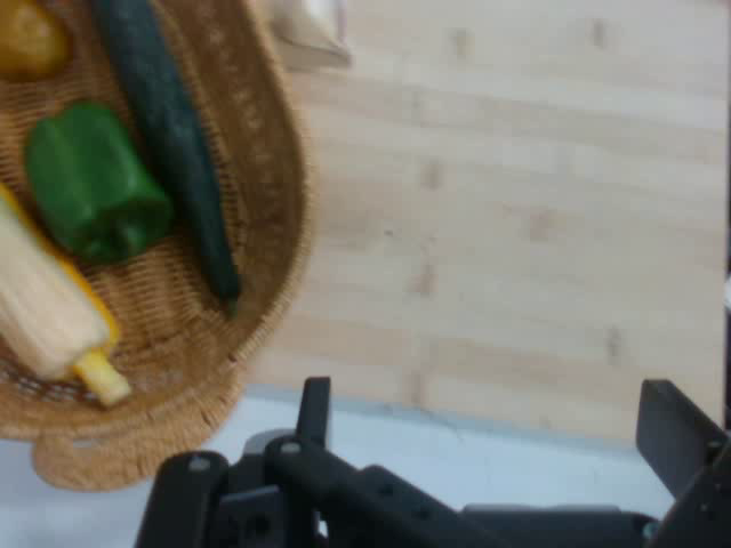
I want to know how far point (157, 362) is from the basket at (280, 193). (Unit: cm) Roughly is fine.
12 cm.
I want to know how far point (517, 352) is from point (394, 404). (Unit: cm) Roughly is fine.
8 cm.
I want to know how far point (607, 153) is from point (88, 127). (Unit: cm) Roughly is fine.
32 cm.
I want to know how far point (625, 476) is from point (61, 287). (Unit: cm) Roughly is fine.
34 cm.
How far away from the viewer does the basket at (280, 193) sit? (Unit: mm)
410 mm.
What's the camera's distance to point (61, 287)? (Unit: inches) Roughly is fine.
15 in.
